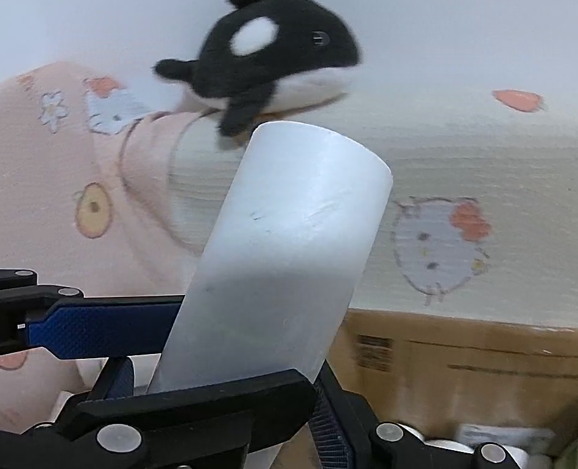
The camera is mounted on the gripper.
**Question:** What's the distance from my viewpoint to pixel column 64, row 263? Give it in inches. Digits only.
**Answer:** 16.2

**Question:** So how far away from us is pixel column 58, row 154 in this picture? Give it in inches. Digits only.
**Answer:** 15.8

**Question:** Please report the distance between the lens and pixel column 151, row 420. Give it in inches. Digits only.
**Answer:** 2.5

**Question:** Is pixel column 466, row 393 located more distant from the camera compared to pixel column 296, row 153?
**Answer:** yes

